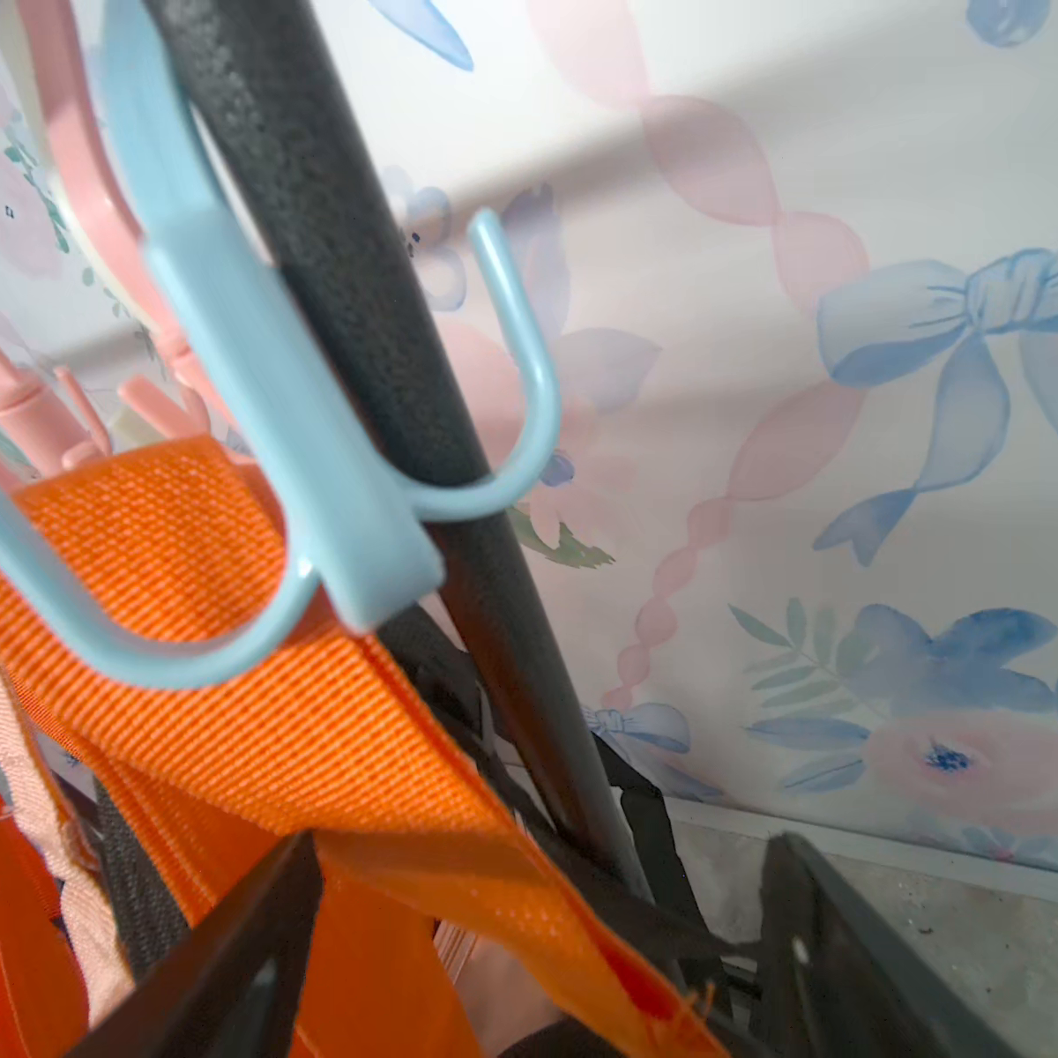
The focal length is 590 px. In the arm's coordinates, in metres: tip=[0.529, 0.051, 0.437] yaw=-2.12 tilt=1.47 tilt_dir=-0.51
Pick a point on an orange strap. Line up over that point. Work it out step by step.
Orange strap: pixel (302, 747)
Going straight down, the gripper lands at: (554, 866)
Error right in the picture ≈ -0.026 m
Error up in the picture ≈ 0.002 m
Picture right, in the arm's axes = (cos(yaw), sin(yaw)) = (cos(-2.12), sin(-2.12)) = (-0.522, -0.853)
Picture up, in the arm's axes = (-sin(yaw), cos(yaw)) = (0.853, -0.522)
Move = error right · picture right + error up · picture up = -0.026 · (-0.522, -0.853) + 0.002 · (0.853, -0.522) = (0.015, 0.021) m
Target = tip + move = (0.529, 0.051) + (0.015, 0.021) = (0.544, 0.072) m
Distance to move = √(0.015² + 0.021²) = 0.026 m
Lined up before the move (within 0.02 m)? 0.026 ≥ 0.02, so no
